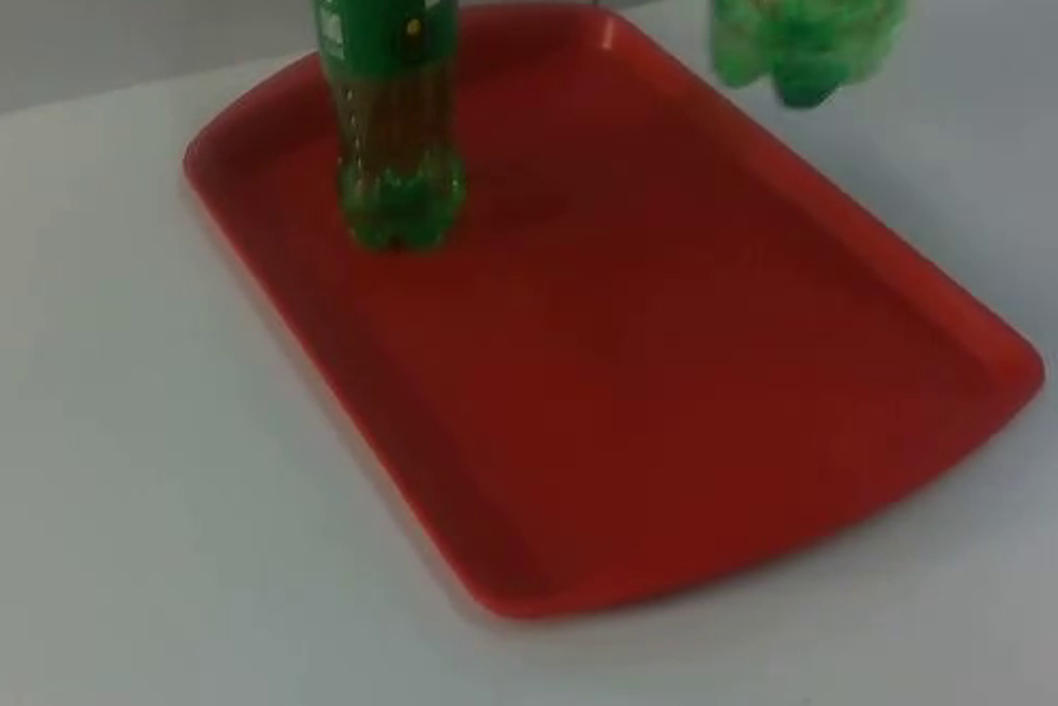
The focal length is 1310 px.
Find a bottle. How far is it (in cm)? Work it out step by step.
Location: (387, 39)
Endpoints: (338, 119), (451, 115)
Size in pixels = √((451 - 338)² + (119 - 115)²) = 113 px
Real size ≈ 5.0 cm
Distance = focal length × real size / size in pixels = 1310 × 5.0 / 113 = 58.0 cm
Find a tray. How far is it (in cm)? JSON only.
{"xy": [668, 363], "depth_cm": 56.5}
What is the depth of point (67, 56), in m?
0.714
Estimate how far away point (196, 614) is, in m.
0.500
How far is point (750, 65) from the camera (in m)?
0.464
